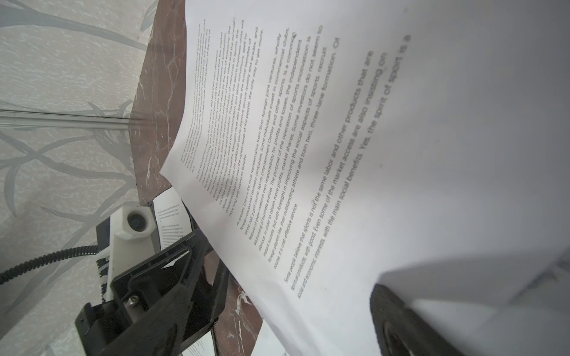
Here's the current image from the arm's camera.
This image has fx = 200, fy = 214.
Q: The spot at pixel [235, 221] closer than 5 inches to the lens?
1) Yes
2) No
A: 2)
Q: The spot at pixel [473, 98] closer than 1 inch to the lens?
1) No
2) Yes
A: 1)
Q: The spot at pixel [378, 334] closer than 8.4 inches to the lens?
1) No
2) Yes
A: 2)
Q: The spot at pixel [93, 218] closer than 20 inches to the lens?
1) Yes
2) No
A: 2)
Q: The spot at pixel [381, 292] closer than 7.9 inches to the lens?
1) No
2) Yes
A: 2)
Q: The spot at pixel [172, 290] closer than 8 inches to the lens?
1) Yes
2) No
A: 1)
